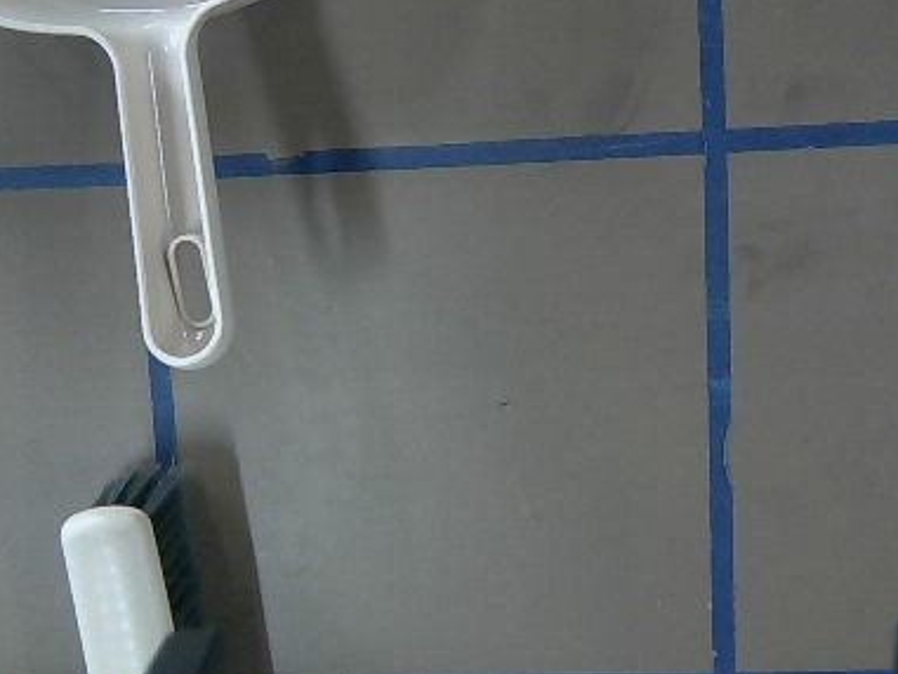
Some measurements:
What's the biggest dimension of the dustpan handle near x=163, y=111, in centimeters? Somewhere around 12.4 cm.
